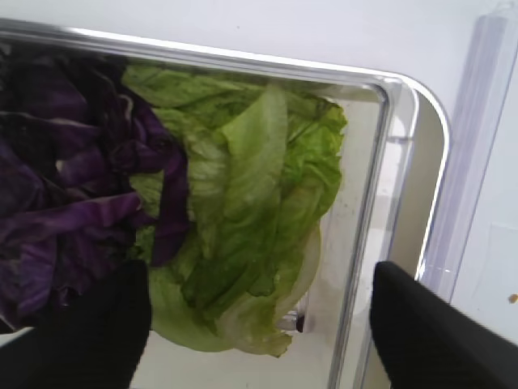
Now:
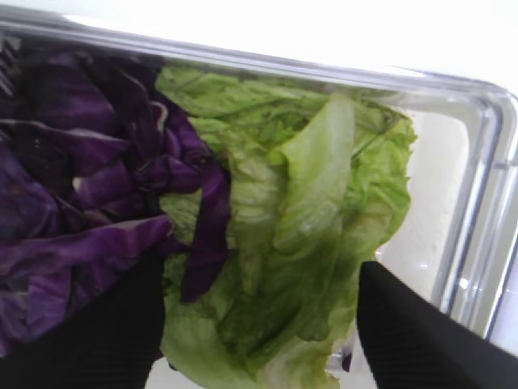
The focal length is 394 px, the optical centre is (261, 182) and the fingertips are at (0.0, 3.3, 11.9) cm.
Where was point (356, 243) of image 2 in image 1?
[292, 211]
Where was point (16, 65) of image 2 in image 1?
[5, 65]
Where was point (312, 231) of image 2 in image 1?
[254, 201]
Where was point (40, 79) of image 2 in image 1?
[25, 77]
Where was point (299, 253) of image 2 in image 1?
[245, 220]
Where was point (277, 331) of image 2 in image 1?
[229, 287]
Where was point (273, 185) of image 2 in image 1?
[222, 163]
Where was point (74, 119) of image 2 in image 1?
[54, 110]
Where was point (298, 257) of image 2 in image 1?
[244, 223]
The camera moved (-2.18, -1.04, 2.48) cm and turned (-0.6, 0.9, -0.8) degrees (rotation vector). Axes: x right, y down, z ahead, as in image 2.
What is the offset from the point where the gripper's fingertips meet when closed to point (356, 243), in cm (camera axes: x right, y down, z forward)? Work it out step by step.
Same point in image 1: (292, 211)
Lens distortion: small
Corrected for the turn = (292, 211) rotated by (0.6, -0.9, 0.8) degrees = (285, 207)
Disparity in x = 285 - 356 = -71 px
Pixels from centre = 285 - 261 = 24 px
Depth = (focal length * move right - pixels from centre * move ahead) / disparity = (394 * (-2.18) - 24 * 2.48) / (-71) = (-858.92 - 59.52) / (-71) = -918.44 / (-71) = 12.9 cm
Right of the camera = (x - centre x) * depth / focal length = (356 - 261) * 12.9 / 394 = 3.1 cm
Down from the camera = (y - centre y) * depth / focal length = (243 - 182) * 12.9 / 394 = 2.0 cm
Offset = (right, down, depth) - fingertips = (3.1, 2.0, 12.9) - (0.0, 3.3, 11.9) = (3.1, -1.3, 1.0) cm
Is that point where the fingertips would close? maybe
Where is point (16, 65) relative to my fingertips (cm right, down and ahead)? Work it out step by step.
Same point in image 1: (5, 65)
Lens distortion: small
Corrected for the turn = (5, 65) rotated by (0.6, -0.9, 0.8) degrees = (-3, 56)
Disparity in x = -3 - 16 = -19 px
Pixels from centre = -3 - 261 = -264 px
Depth = (focal length * move right - pixels from centre * move ahead) / disparity = (394 * (-2.18) - (-264) * 2.48) / (-19) = (-858.92 - (-654.72)) / (-19) = -204.2 / (-19) = 10.7 cm
Right of the camera = (x - centre x) * depth / focal length = (16 - 261) * 10.7 / 394 = -6.7 cm
Down from the camera = (y - centre y) * depth / focal length = (65 - 182) * 10.7 / 394 = -3.2 cm
Offset = (right, down, depth) - fingertips = (-6.7, -3.2, 10.7) - (0.0, 3.3, 11.9) = (-6.7, -6.5, -1.2) cm
Is that point where the fingertips would close? no
